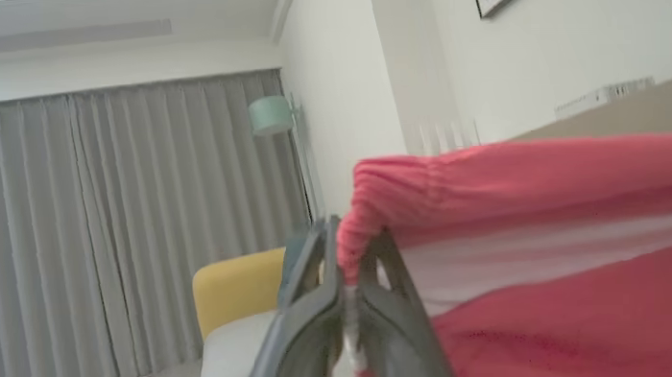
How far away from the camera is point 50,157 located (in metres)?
3.324

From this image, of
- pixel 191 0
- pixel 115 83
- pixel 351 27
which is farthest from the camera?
pixel 115 83

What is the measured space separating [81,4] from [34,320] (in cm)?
209.1

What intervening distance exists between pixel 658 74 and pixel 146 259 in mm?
3228

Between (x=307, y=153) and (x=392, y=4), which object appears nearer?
(x=392, y=4)

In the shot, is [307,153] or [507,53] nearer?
[507,53]

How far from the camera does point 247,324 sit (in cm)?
229.6

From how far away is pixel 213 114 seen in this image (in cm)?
366.2

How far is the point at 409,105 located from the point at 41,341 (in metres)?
2.926

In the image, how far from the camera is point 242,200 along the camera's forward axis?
3.620 m

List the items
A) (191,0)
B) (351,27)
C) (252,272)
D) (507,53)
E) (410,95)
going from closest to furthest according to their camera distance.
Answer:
(507,53)
(410,95)
(351,27)
(252,272)
(191,0)

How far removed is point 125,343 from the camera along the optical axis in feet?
10.705

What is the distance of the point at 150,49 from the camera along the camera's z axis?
355.1 cm

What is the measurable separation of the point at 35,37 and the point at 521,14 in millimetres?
3118

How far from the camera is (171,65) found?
3570 mm

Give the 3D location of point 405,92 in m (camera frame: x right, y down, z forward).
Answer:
(0.282, -0.388, 1.891)

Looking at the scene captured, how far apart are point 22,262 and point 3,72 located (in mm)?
1339

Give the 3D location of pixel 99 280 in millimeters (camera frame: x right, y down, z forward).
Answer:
(-1645, 643, 3282)

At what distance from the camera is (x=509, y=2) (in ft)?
5.081

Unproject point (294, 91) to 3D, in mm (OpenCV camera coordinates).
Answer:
(-305, -718, 3484)

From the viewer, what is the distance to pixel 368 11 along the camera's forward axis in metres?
1.974

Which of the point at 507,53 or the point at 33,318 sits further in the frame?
the point at 33,318

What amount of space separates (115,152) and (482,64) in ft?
8.993
